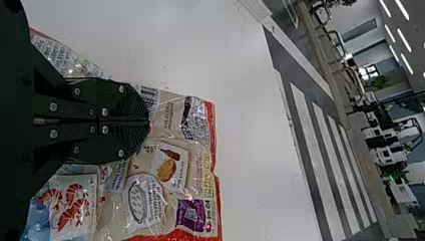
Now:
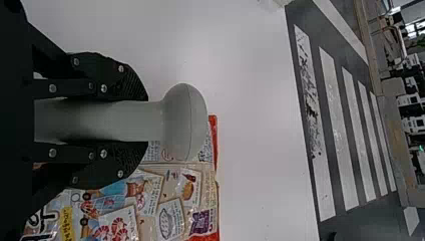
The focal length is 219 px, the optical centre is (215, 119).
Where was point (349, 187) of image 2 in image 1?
[333, 218]
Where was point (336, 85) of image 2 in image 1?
[309, 118]
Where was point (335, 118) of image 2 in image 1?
[312, 149]
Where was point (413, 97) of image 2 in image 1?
[376, 130]
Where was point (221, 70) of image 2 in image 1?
[207, 58]
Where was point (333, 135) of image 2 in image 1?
[312, 165]
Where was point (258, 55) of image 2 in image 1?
[242, 55]
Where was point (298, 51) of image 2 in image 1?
hidden
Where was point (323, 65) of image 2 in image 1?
[295, 99]
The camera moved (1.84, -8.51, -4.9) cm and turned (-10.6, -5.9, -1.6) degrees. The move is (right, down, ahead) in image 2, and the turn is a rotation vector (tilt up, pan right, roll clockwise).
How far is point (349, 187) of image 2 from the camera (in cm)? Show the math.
Same point in image 1: (333, 218)
Lens distortion: small
Corrected for the turn = (333, 218) rotated by (10.6, 5.9, 1.6) degrees = (352, 180)
Shift in y = 180 − 187 = -7 px, too small to triangulate
Estimated depth ≈ 284.6 cm
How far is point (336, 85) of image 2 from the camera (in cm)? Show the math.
Same point in image 1: (309, 118)
Lens distortion: small
Corrected for the turn = (309, 118) rotated by (10.6, 5.9, 1.6) degrees = (340, 79)
Shift in y = 79 − 85 = -6 px, too small to triangulate
Estimated depth ≈ 333.3 cm
